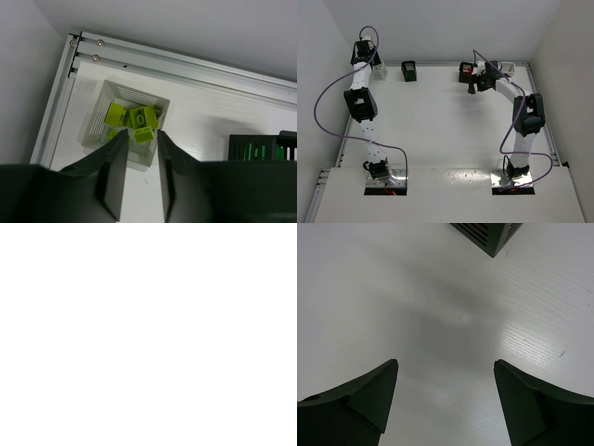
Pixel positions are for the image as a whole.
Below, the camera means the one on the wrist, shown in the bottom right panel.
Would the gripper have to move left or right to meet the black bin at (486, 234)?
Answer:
Right!
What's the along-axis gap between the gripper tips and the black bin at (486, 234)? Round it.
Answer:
About 0.10 m along the axis.
